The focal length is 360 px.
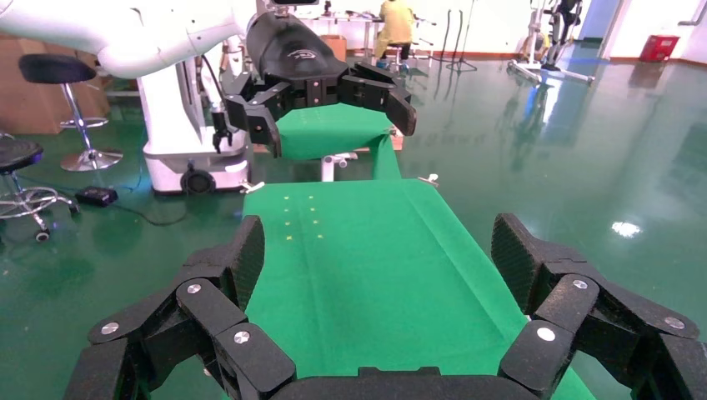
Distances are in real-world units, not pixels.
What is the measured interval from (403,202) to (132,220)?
1.588 m

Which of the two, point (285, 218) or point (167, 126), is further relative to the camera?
point (167, 126)

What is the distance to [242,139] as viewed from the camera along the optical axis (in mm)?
2145

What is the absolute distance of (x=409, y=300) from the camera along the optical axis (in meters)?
0.738

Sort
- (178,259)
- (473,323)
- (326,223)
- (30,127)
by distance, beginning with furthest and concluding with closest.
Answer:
1. (30,127)
2. (178,259)
3. (326,223)
4. (473,323)

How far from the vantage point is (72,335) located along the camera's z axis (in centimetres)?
132.8

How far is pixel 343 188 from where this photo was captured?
1104mm

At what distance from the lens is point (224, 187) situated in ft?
7.179

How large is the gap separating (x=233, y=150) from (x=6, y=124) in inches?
84.68

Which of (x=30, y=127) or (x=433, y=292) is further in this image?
(x=30, y=127)

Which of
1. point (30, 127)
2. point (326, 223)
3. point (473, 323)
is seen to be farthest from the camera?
point (30, 127)

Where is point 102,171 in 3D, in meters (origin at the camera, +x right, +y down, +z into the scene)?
(-1.655, -0.214, 2.350)

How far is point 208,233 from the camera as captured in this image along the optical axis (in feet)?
6.061

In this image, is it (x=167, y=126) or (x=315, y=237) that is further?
(x=167, y=126)

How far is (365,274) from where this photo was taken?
79.7 centimetres

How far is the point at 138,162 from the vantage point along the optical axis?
2485 millimetres

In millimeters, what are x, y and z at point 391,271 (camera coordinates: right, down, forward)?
(79, 149, 809)

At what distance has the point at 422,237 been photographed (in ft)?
3.006

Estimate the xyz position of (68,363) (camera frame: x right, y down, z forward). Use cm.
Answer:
(-98.3, 54.8, 123.3)

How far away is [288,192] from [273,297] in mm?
406

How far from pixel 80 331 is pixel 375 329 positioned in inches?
50.34

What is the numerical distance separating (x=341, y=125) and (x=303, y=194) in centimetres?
58.1

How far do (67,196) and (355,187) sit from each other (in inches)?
77.17
